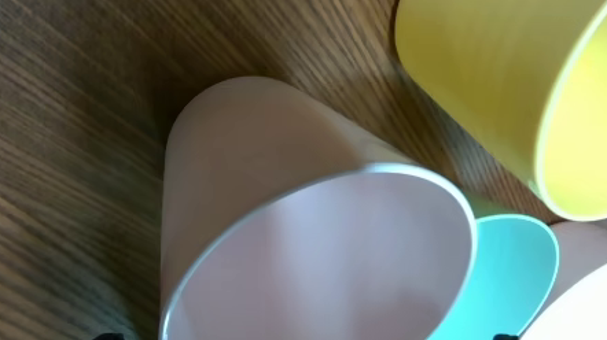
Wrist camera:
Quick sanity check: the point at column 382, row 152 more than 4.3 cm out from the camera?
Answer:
Yes
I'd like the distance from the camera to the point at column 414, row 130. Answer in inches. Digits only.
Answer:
7.6
